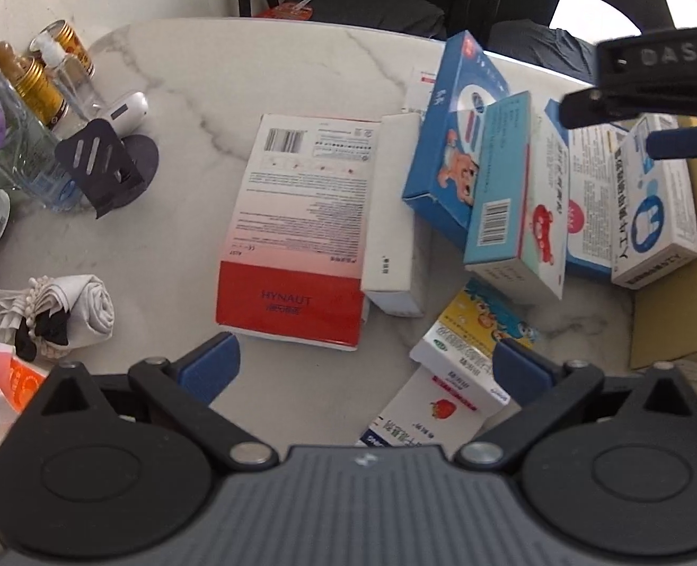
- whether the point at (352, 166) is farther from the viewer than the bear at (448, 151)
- yes
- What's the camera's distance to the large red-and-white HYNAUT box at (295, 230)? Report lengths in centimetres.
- approx. 26.5 cm
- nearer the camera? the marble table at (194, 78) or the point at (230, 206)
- the point at (230, 206)
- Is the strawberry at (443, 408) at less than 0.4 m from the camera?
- yes
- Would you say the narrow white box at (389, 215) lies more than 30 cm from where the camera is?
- no
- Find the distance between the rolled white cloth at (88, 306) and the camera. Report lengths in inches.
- approx. 9.8 in
